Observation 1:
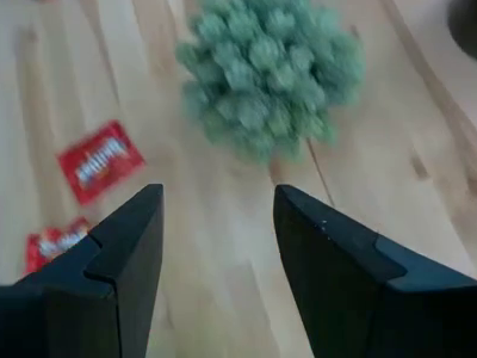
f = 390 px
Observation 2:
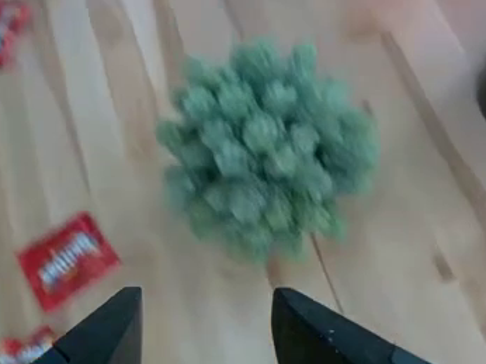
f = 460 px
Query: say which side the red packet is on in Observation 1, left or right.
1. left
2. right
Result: 1. left
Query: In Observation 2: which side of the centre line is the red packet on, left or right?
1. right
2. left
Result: 2. left
